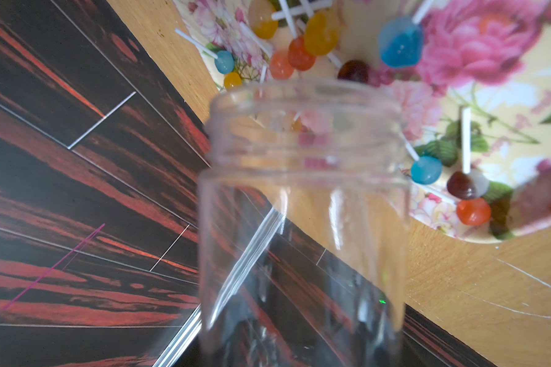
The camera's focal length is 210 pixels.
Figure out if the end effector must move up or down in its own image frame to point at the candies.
up
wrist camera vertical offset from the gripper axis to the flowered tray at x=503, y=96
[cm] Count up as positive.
8.2
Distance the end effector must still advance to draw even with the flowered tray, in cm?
1.1
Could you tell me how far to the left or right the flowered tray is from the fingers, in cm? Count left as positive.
-6.9
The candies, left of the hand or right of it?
right
